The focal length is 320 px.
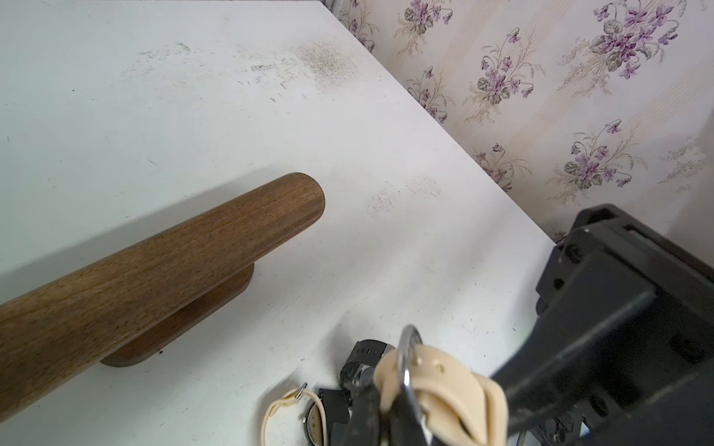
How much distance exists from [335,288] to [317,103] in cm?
29.2

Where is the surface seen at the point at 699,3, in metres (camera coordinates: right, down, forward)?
(0.482, -0.291, 0.398)

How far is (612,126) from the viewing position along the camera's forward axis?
0.517m

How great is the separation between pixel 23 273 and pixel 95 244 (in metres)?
0.045

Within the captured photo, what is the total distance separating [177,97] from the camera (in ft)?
1.342

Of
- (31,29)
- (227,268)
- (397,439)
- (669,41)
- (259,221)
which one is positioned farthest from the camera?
(669,41)

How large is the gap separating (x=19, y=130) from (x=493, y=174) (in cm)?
71.7

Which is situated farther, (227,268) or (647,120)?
(647,120)

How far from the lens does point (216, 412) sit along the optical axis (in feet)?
0.871

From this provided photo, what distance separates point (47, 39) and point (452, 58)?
614 millimetres

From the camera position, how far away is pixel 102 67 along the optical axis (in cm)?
38.8

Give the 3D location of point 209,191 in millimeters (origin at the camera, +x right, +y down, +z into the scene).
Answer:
(-157, -32, 361)

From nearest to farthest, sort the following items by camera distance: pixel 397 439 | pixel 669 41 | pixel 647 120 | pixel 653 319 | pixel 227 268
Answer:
pixel 397 439
pixel 653 319
pixel 227 268
pixel 669 41
pixel 647 120

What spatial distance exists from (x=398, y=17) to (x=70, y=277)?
70.5cm

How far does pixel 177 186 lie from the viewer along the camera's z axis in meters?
0.349

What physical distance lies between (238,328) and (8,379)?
14.4cm

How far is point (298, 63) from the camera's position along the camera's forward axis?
21.48 inches

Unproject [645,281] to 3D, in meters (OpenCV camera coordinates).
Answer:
(0.094, 0.018, 0.096)

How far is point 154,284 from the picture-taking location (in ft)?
0.706

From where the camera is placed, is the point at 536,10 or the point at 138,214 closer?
the point at 138,214

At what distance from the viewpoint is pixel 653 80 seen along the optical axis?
46.1cm

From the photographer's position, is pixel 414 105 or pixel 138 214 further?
pixel 414 105

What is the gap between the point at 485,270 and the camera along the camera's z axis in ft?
1.540
